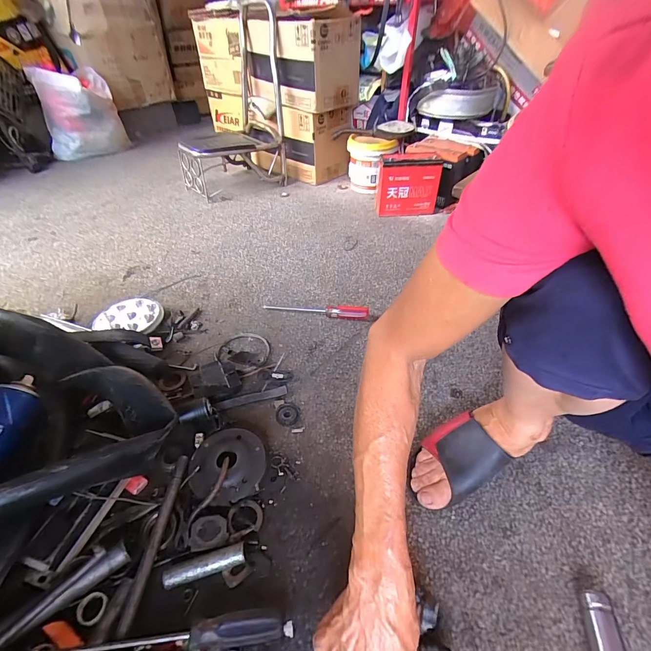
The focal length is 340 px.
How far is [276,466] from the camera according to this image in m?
0.493

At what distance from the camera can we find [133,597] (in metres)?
0.367

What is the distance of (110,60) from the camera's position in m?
1.341

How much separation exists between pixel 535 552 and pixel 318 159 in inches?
48.66

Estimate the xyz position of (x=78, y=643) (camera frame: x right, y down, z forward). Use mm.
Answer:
(-253, 326, 349)

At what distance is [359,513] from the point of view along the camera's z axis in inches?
11.64

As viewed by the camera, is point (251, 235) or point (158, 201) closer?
point (251, 235)

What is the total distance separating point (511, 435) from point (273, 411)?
348 millimetres

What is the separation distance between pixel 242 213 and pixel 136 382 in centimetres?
76.4

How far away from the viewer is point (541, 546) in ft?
1.384

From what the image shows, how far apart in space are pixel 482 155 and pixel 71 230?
51.07 inches

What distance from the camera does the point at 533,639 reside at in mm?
360

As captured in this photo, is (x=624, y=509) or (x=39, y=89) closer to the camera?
(x=624, y=509)

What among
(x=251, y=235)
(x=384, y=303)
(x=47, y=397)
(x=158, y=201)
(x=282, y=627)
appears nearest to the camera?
(x=282, y=627)

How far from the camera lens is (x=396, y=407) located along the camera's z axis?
307mm

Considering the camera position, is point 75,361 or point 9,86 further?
point 9,86

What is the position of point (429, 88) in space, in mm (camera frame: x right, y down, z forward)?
(334, -759, 1090)

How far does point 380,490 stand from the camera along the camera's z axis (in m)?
0.290

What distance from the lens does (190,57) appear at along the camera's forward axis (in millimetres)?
1485

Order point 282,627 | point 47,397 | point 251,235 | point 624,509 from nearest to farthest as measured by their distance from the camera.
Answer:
point 282,627, point 624,509, point 47,397, point 251,235

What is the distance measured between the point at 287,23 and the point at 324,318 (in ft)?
2.589

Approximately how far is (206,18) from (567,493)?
145.0cm

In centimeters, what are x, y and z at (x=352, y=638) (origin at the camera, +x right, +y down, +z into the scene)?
(2.1, 24.6, 26.7)
